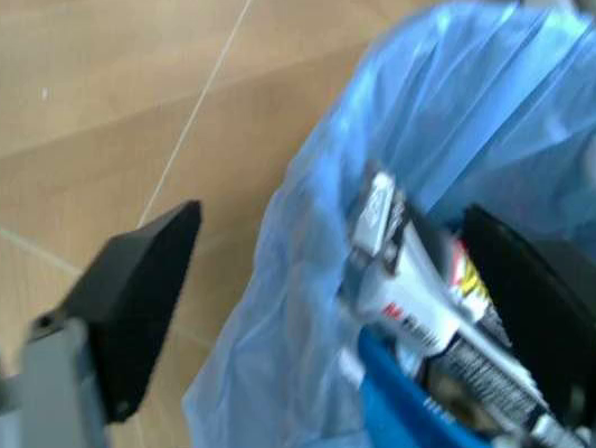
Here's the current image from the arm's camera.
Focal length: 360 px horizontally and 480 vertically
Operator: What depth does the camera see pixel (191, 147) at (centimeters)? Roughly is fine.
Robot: 42 cm
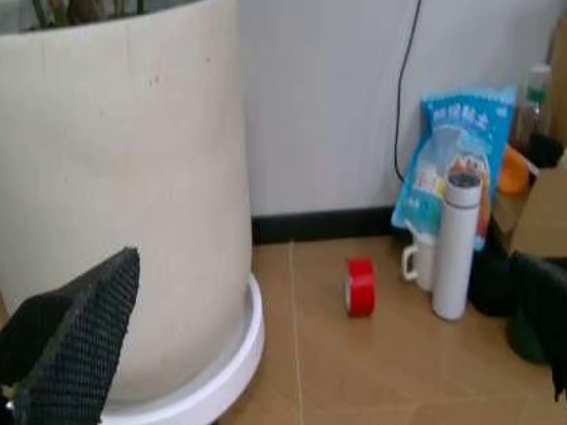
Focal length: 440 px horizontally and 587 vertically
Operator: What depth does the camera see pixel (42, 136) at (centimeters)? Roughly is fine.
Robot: 46 cm
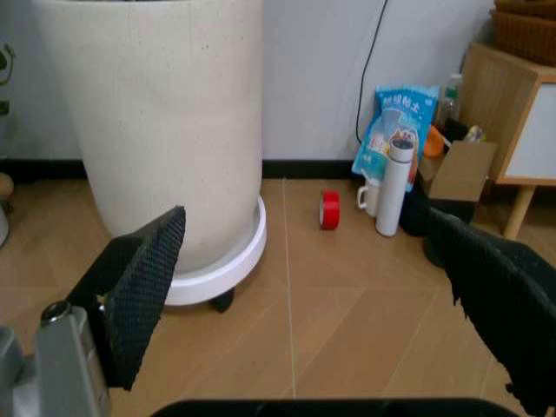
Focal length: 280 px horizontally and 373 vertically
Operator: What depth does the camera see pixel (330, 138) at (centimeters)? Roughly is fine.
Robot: 106 cm
